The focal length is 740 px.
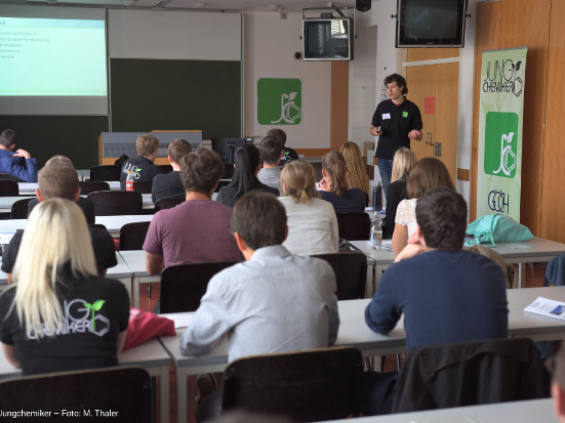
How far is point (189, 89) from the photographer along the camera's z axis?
12.1 meters

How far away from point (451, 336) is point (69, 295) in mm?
1243

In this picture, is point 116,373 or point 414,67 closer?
point 116,373

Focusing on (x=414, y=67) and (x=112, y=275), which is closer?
(x=112, y=275)

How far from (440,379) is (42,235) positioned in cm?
128

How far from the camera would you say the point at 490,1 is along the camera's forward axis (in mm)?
8049

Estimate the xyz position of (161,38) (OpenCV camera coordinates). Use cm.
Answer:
(-194, -279, 1186)

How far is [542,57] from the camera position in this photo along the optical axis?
7160mm

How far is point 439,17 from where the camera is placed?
817cm

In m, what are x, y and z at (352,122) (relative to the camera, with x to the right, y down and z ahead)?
(1.17, -1.50, 12.40)

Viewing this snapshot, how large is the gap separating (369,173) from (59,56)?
5.17 meters

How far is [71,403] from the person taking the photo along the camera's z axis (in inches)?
80.8

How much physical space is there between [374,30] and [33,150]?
5.71 m

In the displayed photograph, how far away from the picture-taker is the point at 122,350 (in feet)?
8.53

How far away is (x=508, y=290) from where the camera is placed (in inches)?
138

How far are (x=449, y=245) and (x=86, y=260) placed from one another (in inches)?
48.5

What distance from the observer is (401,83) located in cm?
853

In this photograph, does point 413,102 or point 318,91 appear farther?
point 318,91

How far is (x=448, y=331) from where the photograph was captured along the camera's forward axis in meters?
2.47

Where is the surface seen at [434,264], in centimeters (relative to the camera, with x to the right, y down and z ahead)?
(51, 18, 250)

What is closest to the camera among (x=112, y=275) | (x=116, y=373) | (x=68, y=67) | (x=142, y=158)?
(x=116, y=373)

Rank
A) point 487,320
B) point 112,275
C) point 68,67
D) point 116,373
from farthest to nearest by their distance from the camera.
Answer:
1. point 68,67
2. point 112,275
3. point 487,320
4. point 116,373

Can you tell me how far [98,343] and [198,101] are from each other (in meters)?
10.2
